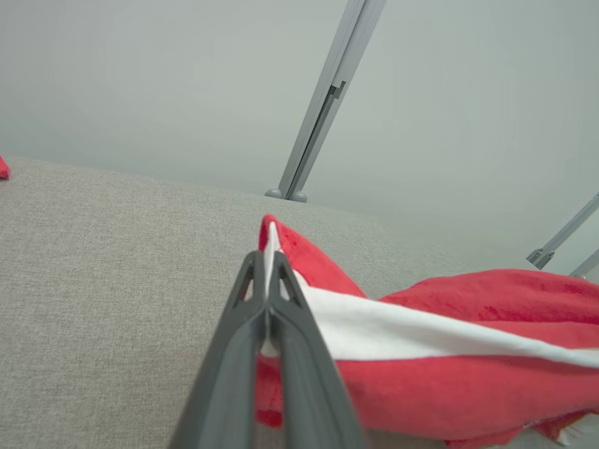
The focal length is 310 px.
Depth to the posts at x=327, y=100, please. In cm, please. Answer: 62.3cm
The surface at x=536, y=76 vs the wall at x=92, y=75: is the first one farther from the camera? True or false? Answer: true
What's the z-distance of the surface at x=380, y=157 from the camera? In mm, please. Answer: 741mm
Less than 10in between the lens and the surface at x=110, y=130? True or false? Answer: false
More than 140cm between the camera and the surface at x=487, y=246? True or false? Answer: false
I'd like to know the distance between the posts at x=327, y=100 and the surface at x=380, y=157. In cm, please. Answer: 20.2cm
